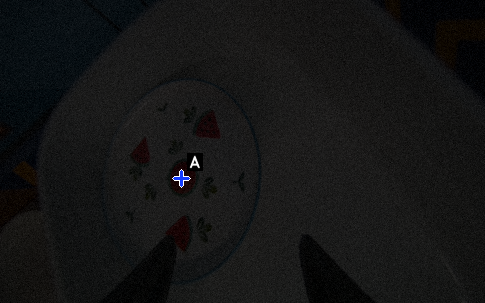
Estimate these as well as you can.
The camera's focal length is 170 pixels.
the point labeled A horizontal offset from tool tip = Left: 6 cm.
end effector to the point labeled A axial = 10 cm.
